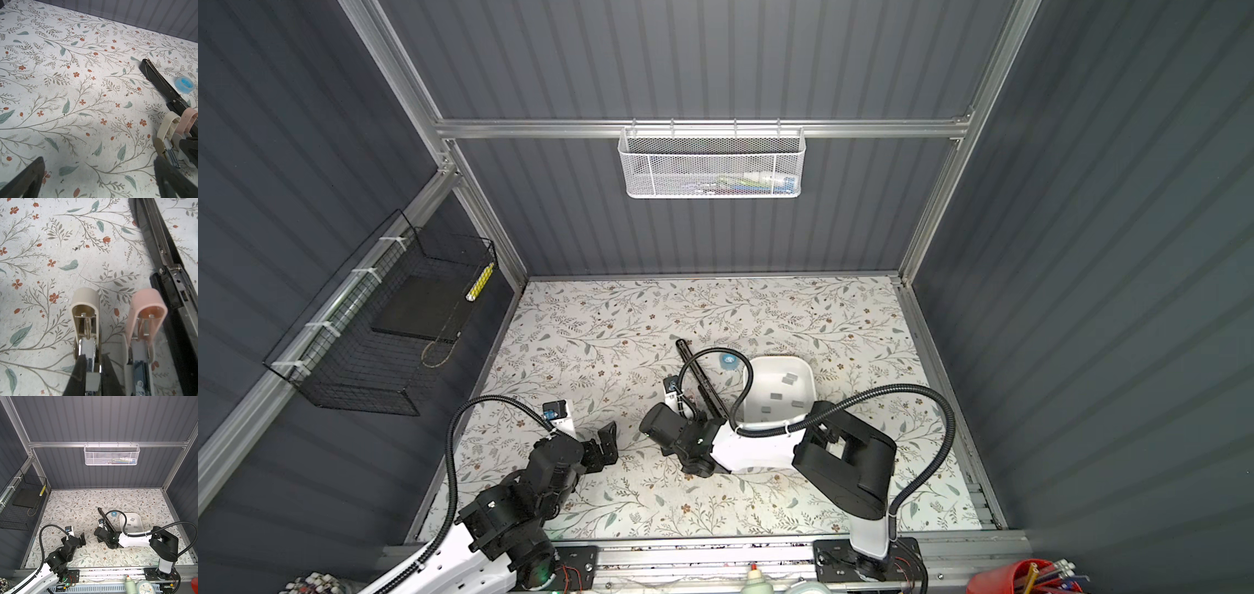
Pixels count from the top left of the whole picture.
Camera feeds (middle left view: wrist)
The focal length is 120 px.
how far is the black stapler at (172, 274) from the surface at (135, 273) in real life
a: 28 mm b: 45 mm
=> b
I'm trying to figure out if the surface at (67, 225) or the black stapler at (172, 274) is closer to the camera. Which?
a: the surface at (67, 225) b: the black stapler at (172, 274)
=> b
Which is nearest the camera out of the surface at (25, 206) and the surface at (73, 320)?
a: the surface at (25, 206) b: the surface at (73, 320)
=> b
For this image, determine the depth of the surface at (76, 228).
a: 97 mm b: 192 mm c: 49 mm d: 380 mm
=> b
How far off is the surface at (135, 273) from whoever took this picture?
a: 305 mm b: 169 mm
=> b
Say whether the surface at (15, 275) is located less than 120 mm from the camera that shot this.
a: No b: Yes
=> a
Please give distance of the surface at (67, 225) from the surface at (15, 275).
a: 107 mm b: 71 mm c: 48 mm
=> a
